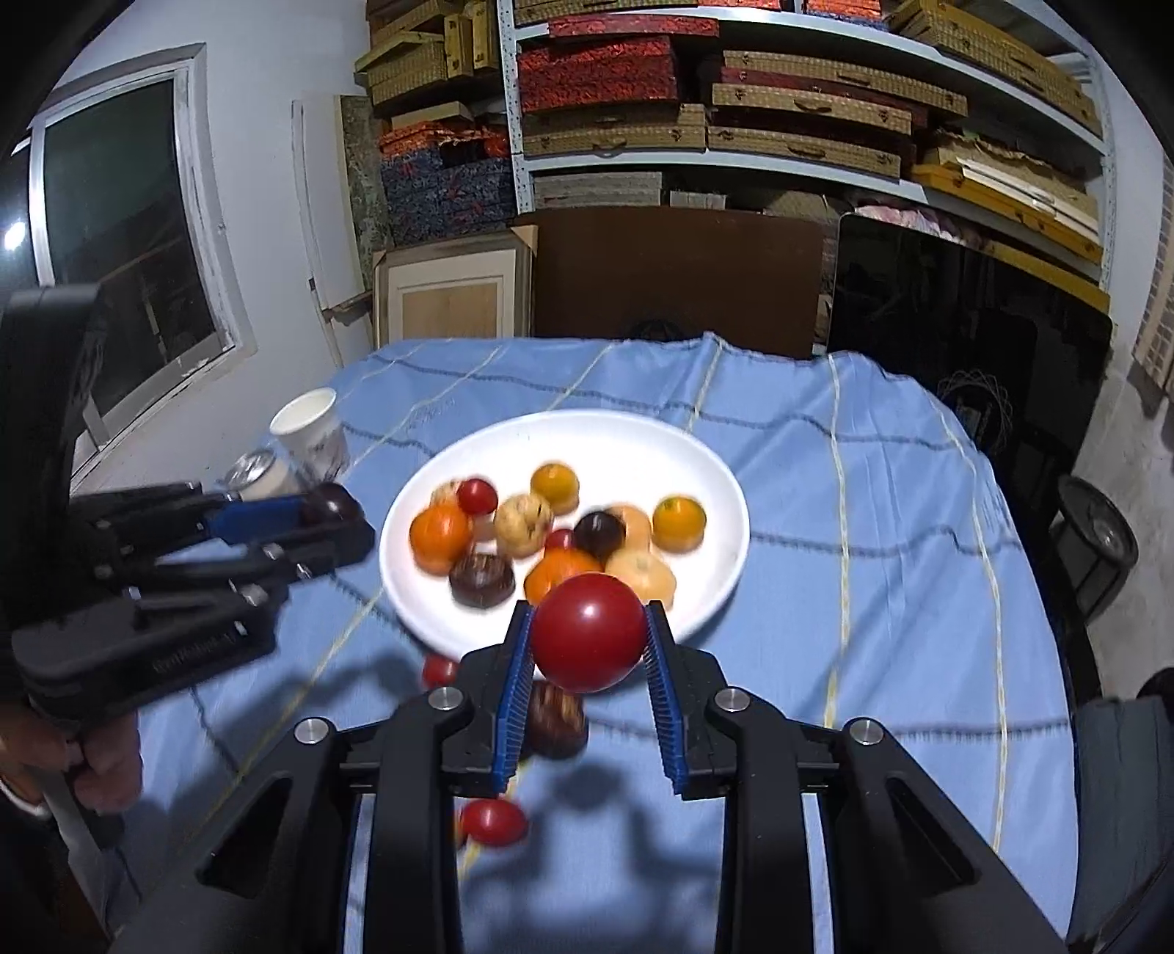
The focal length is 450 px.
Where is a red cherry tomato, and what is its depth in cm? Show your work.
Pixel: (588, 627)
Endpoints: (537, 665), (639, 601)
Size in pixels = sqrt((639 - 537)^2 + (665 - 601)^2) = 120 px
Physical size ≈ 2.9 cm
Depth = focal length * physical size / size in pixels = 450 * 2.9 / 120 = 10.9 cm
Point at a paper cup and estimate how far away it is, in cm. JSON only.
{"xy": [307, 425], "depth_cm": 34.8}
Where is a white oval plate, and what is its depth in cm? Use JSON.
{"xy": [625, 459], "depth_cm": 38.4}
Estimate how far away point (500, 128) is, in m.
1.397
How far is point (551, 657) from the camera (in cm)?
10.2
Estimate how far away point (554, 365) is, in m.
0.568
